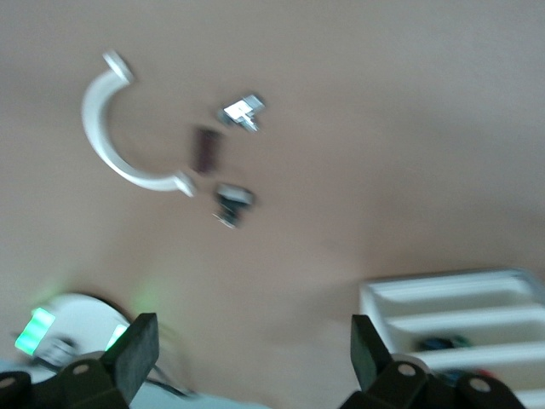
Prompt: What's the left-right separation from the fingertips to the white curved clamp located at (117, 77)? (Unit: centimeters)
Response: The left/right displacement of the white curved clamp located at (117, 77) relative to the tool tip is 18.9 cm left.

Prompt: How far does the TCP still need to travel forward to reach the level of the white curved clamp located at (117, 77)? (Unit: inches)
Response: The remaining forward travel before the fingers are even with the white curved clamp located at (117, 77) is 10.6 in.

